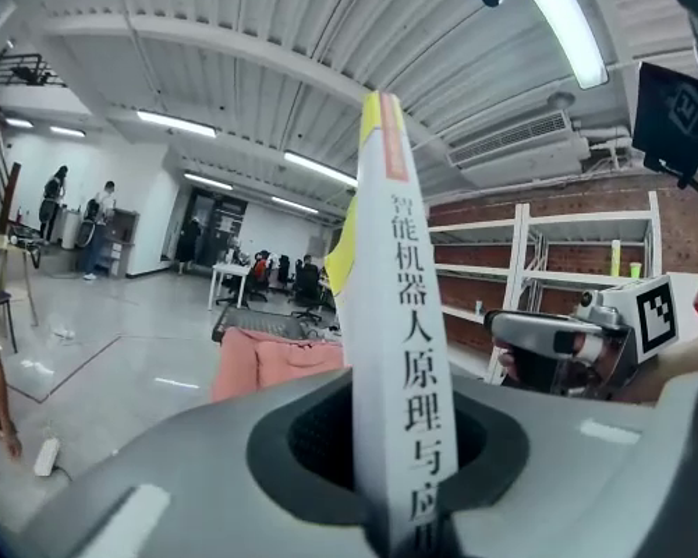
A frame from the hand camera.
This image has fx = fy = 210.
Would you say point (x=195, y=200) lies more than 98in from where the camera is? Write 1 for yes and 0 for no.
1
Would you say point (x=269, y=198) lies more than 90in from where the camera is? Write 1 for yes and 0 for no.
1
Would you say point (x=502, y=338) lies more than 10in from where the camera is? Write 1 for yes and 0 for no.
0
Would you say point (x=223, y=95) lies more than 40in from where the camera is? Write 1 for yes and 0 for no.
1
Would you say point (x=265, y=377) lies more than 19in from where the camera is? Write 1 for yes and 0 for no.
1
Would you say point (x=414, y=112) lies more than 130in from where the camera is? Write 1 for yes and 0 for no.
0
